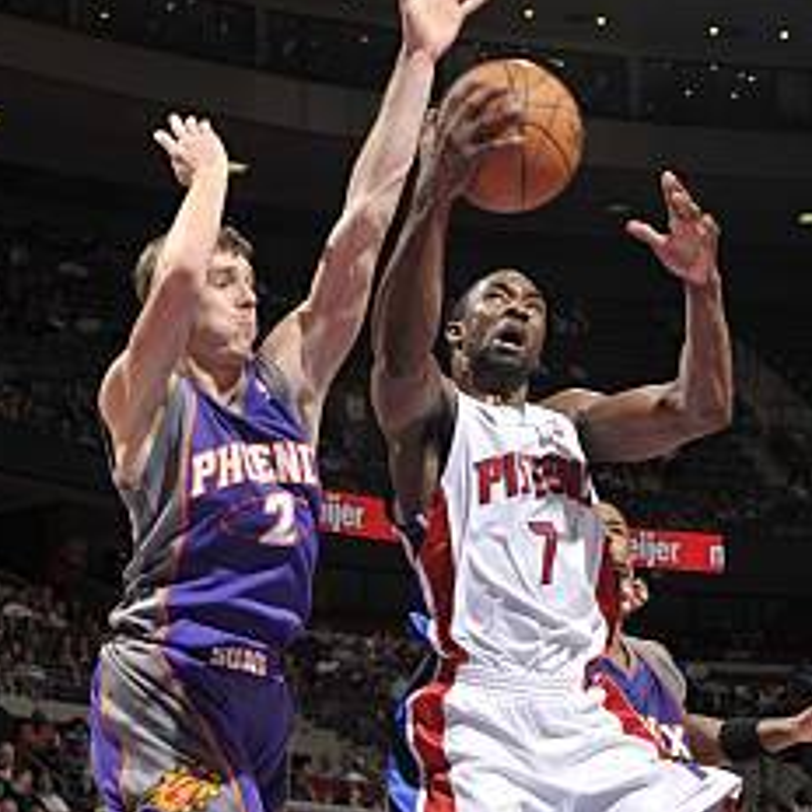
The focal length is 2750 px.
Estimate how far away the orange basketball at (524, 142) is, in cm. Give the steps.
Opposite edges: (522, 58), (522, 214)
True size ≈ 33.1 cm
Size in pixels = 214 − 58 = 156 px
Distance from the camera = focal length × true size ÷ size in pixels = 2750 × 33.1 ÷ 156 = 583.5 cm
